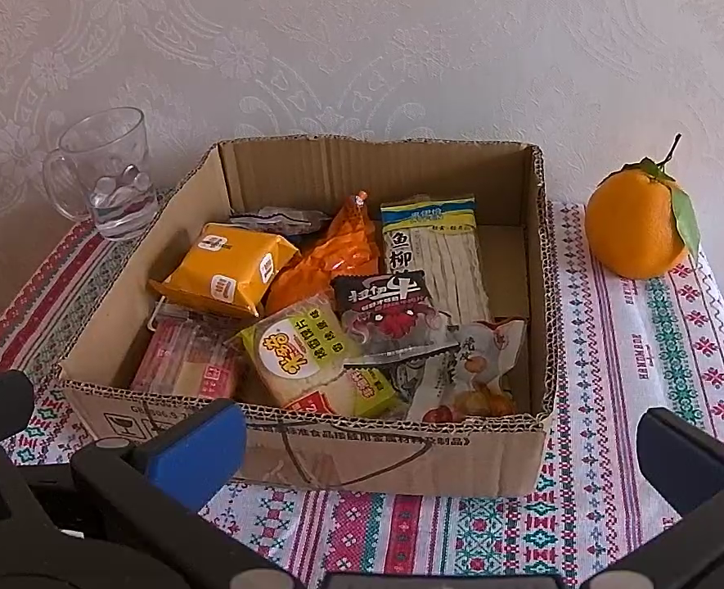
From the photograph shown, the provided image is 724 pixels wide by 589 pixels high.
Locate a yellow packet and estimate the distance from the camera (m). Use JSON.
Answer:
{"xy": [308, 361], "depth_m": 0.328}

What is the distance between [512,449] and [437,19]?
317 millimetres

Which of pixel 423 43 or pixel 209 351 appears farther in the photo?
pixel 423 43

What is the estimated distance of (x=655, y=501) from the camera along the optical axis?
0.920 feet

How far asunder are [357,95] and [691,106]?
0.887ft

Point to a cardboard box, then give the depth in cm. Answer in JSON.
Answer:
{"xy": [398, 455], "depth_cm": 26.7}

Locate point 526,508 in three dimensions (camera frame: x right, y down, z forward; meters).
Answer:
(0.081, 0.110, 0.290)

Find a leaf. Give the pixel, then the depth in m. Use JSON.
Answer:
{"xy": [685, 219], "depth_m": 0.379}

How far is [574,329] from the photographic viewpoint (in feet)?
1.271

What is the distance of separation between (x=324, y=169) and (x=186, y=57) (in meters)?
0.158

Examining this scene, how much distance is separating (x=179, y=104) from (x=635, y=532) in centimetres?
47.3

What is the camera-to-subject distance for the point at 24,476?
8.4cm

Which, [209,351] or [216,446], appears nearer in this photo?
[216,446]

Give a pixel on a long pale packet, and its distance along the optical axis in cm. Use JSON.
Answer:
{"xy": [435, 255], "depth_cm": 39.9}

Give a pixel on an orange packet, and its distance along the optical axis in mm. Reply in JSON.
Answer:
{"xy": [222, 271], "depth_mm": 357}

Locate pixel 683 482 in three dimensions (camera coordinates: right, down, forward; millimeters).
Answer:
(60, 37, 100)

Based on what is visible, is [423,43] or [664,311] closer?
[664,311]

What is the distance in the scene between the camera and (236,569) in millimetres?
63

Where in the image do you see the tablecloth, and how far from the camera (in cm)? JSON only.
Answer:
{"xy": [660, 361], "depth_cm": 35.6}

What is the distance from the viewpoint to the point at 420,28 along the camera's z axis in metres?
0.423

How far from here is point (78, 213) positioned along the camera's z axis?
1.690ft

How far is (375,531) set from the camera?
0.291 m

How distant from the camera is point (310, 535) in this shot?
29.2cm
